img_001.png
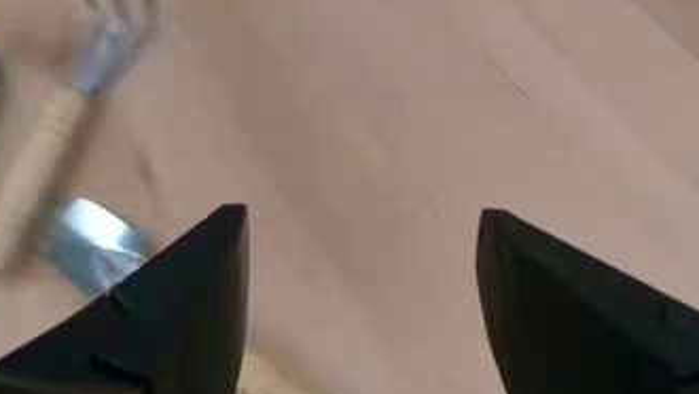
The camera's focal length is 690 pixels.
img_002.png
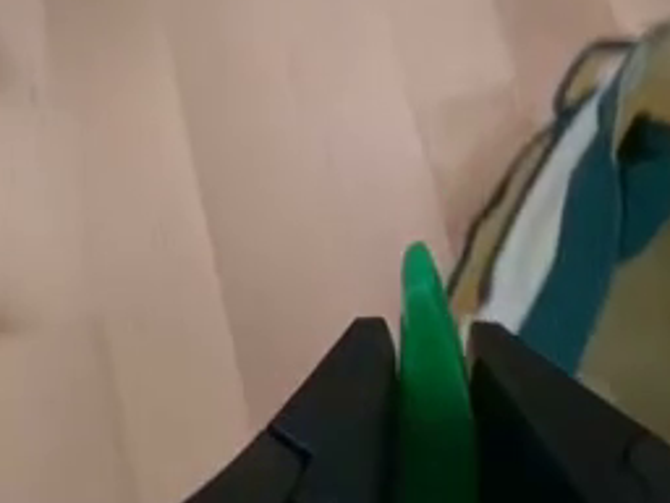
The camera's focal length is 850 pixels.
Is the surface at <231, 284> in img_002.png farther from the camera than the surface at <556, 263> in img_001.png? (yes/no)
Yes

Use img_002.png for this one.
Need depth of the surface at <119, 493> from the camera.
0.324 meters

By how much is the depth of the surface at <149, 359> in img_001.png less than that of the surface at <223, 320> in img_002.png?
0.273 meters

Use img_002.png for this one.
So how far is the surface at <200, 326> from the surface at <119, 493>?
0.069 meters

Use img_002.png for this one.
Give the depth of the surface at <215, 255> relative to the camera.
0.339 meters

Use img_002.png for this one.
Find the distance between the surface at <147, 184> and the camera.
0.342 meters

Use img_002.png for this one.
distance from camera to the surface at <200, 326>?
0.335 meters

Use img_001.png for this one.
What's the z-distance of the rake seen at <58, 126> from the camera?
0.312 meters

